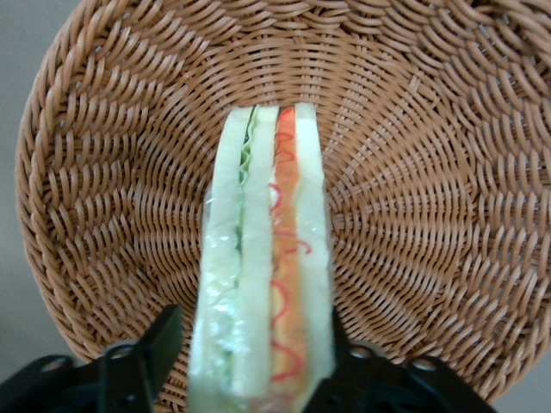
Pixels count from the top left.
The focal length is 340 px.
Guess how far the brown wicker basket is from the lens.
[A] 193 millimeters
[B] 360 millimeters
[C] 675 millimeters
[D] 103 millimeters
A
